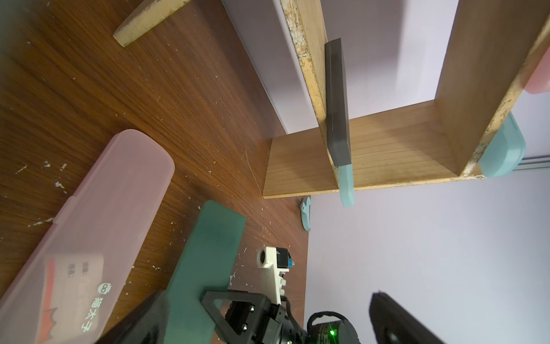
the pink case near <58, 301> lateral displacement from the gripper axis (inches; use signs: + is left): 7.2
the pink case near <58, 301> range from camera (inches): 6.4
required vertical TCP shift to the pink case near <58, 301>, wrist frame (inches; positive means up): -2.6
